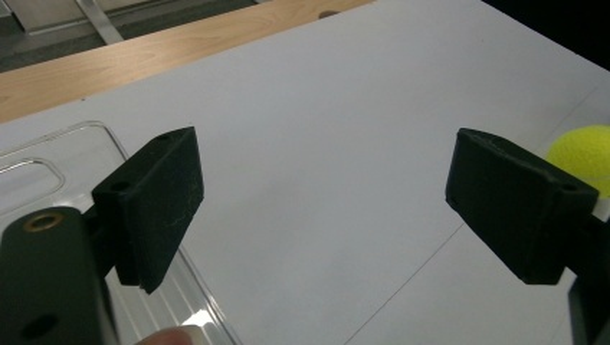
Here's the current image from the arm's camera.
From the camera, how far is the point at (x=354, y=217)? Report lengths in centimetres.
25 centimetres
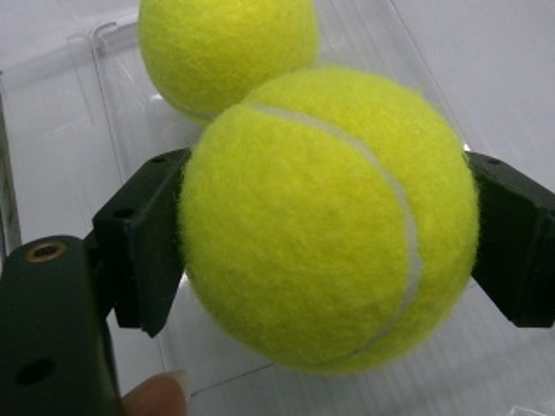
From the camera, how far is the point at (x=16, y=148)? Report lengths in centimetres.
19 centimetres
